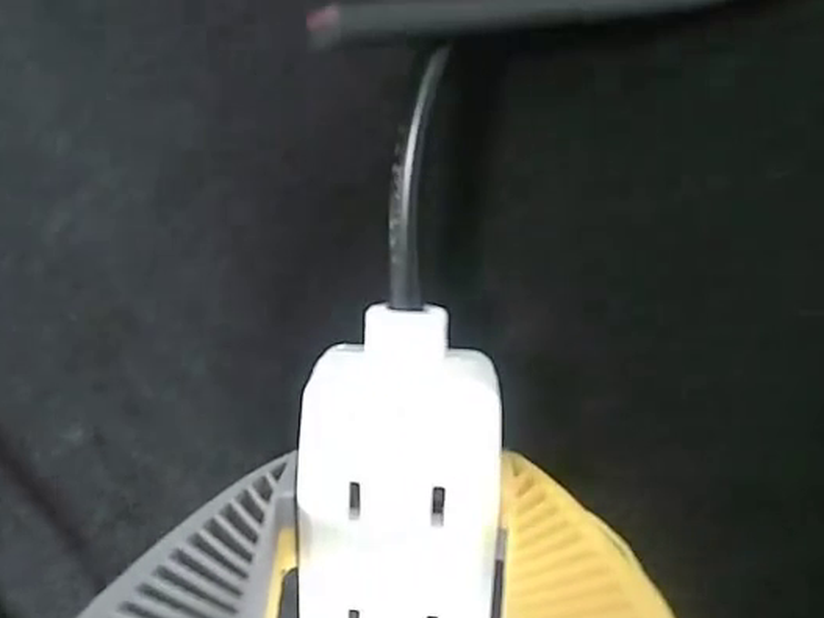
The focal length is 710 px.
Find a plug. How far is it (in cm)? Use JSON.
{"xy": [401, 441], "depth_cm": 9.9}
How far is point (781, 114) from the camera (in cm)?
10.5
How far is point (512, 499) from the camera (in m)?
0.107
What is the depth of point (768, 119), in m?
0.105
